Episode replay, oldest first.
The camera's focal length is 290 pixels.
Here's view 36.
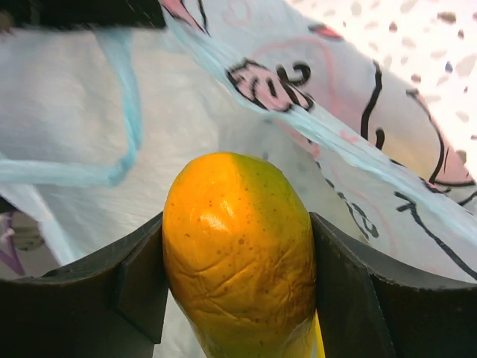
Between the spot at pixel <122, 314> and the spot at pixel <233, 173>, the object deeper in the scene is the spot at pixel <233, 173>.
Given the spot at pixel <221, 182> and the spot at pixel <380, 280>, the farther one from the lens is the spot at pixel <221, 182>.
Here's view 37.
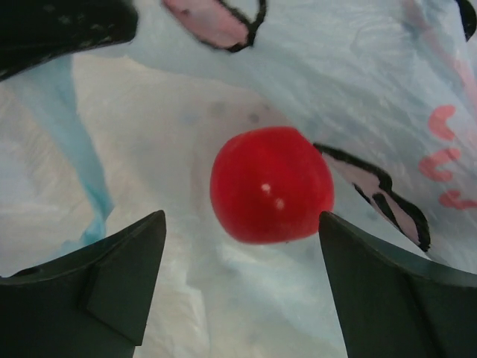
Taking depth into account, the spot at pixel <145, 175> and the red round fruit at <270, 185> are 123 millimeters apart.
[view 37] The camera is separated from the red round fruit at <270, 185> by 164 millimeters.
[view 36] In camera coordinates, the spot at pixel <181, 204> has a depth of 107 millimeters.
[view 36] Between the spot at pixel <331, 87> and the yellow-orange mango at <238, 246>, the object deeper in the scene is the spot at pixel <331, 87>.
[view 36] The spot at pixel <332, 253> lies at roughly 103 millimeters from the camera.
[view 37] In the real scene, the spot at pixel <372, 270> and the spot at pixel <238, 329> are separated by 218 millimeters, point to point.
